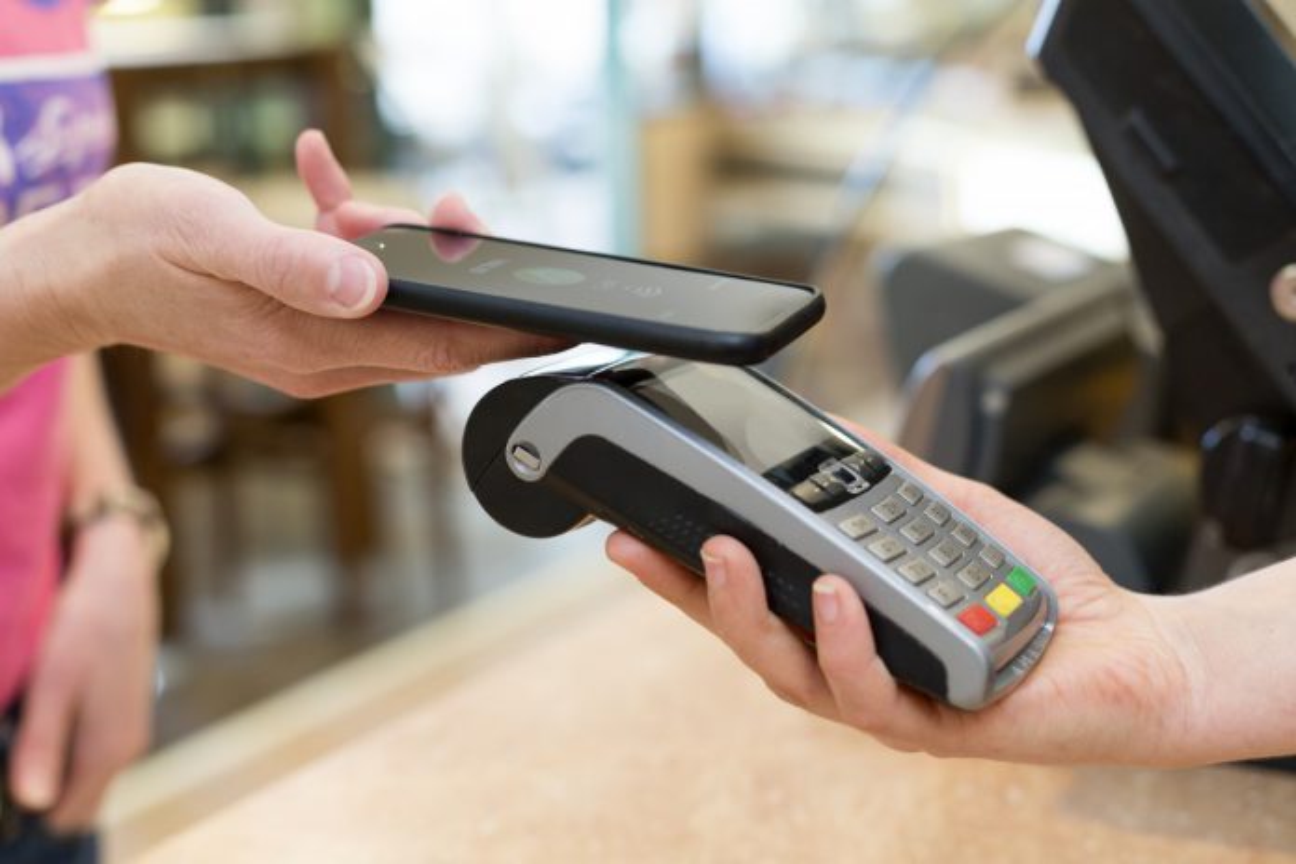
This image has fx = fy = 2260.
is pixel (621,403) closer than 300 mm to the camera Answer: No.
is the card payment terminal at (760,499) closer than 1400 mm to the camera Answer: Yes.
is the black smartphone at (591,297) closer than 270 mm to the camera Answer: No.
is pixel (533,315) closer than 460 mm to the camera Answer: No.
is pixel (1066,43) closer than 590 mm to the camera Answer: No.
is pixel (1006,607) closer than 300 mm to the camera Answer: No.
